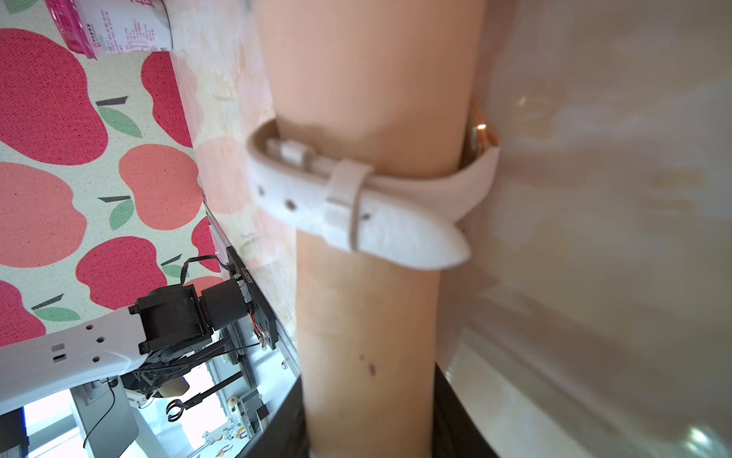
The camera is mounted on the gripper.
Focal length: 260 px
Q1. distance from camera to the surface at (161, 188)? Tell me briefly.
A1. Around 22.7 in.

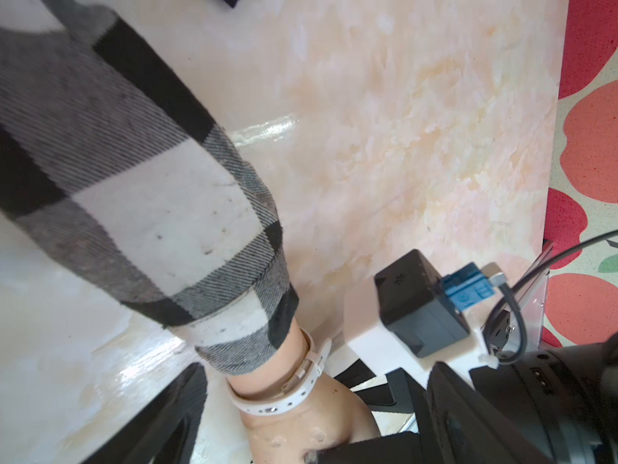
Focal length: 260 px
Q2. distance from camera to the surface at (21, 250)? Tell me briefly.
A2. Around 4.4 in.

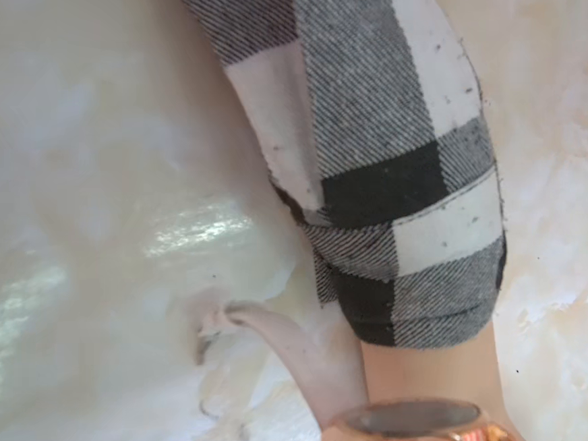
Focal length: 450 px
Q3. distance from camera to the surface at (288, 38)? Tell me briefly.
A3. Around 4.1 in.

